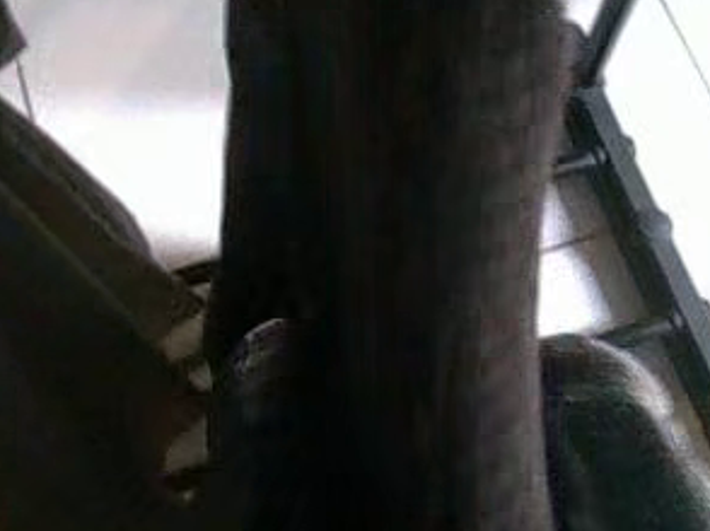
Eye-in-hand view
### the depth at the surface at (624, 271)? Tell me briefly.
Looks like 31.4 inches.

### the depth at the surface at (597, 90)? Tell me briefly.
Looks like 32.8 inches.

### the depth at the surface at (689, 6)? Tell me briefly.
Looks like 34.8 inches.

### the depth at the surface at (614, 51)? Tell me briefly.
Looks like 33.5 inches.

### the depth at the surface at (609, 97)? Tell me briefly.
Looks like 33.3 inches.

### the depth at the surface at (689, 286)? Tell me briefly.
Looks like 29.1 inches.

### Quick check: how far is the surface at (614, 51) from the surface at (609, 97)? Tell me briefly.
Roughly 1.6 inches in a straight line.

### How far is the surface at (621, 177) from where the picture was taken? Tell me briefly.
31.0 inches from the camera.

